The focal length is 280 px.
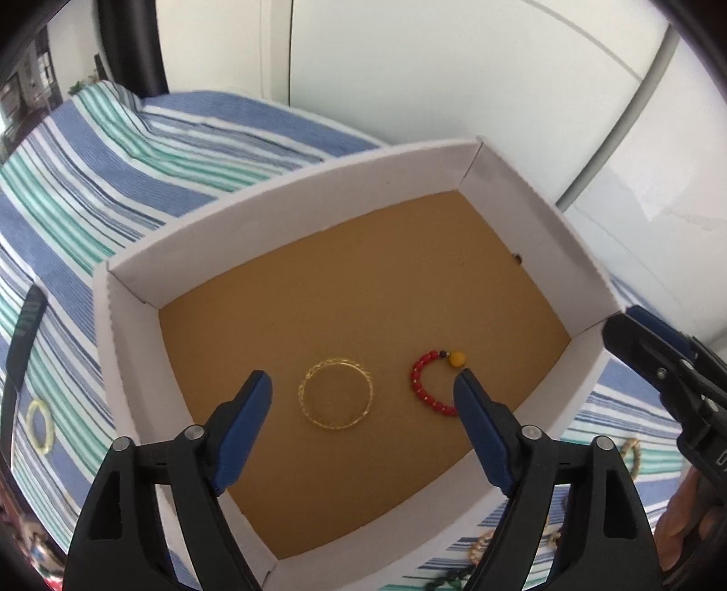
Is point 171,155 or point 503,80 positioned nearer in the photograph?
point 503,80

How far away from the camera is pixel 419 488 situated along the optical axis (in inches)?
8.63

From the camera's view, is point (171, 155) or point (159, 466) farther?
point (171, 155)

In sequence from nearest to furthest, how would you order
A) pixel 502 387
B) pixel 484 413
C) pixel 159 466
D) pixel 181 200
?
pixel 159 466 < pixel 484 413 < pixel 502 387 < pixel 181 200

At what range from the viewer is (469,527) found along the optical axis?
13.0 centimetres

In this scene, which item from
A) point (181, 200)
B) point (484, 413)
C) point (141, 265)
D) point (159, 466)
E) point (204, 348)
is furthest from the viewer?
point (181, 200)

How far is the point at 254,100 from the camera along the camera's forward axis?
13.73 inches

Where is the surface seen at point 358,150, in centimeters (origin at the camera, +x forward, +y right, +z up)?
(39.3, -0.4, 23.4)

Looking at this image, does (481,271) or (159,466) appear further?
(481,271)

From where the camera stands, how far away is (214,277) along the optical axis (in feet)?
0.924

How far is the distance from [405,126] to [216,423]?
0.462 m

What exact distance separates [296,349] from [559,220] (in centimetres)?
34.0

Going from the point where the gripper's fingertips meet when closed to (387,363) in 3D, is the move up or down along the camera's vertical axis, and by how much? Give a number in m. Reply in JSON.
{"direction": "down", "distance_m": 0.026}

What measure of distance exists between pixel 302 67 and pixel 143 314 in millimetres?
432

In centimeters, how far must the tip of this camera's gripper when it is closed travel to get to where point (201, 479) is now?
9.0

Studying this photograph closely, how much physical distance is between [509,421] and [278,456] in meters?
0.212

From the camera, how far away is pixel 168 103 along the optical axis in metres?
0.337

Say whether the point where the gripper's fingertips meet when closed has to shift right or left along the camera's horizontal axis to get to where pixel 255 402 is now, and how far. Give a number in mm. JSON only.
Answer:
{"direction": "left", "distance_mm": 37}

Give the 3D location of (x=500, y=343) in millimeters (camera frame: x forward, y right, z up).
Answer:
(297, 163, -49)

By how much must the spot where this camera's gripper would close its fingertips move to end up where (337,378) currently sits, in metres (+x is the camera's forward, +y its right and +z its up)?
(0.126, -0.022, -0.038)

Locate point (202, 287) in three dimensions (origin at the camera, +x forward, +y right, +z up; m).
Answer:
(0.275, -0.176, 0.015)

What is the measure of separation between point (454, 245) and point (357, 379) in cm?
21.3

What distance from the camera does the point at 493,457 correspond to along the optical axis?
0.229 feet

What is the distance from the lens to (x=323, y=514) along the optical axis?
19.8 centimetres

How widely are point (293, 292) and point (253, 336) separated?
63mm

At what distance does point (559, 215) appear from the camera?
27.3cm

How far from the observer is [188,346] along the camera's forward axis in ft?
0.807
